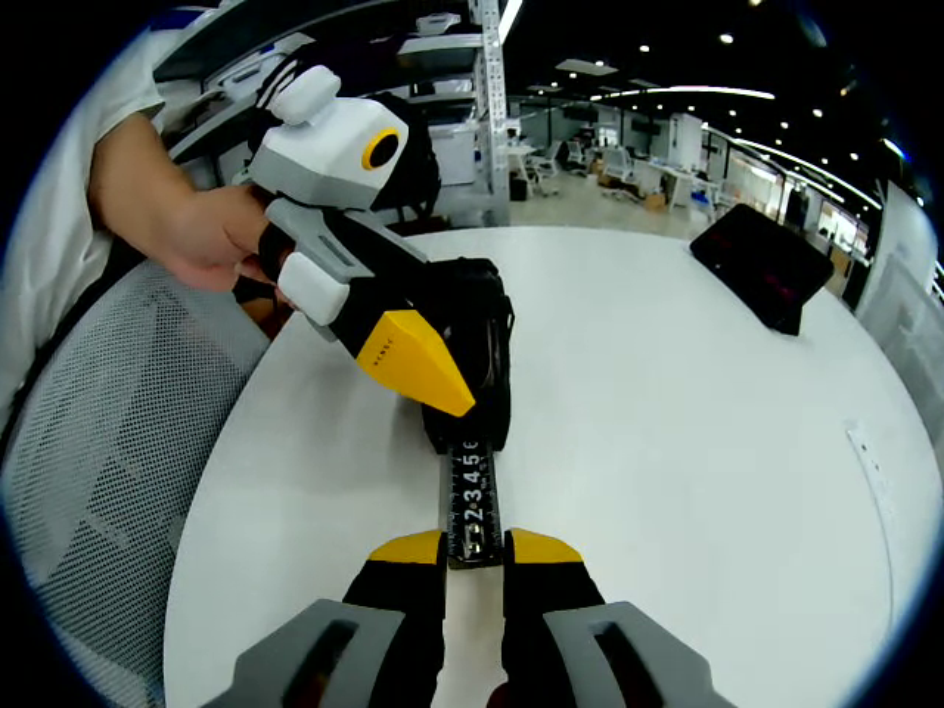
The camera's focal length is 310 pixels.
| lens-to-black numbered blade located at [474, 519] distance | 0.117 metres |
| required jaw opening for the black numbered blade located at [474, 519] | 0.020 metres |
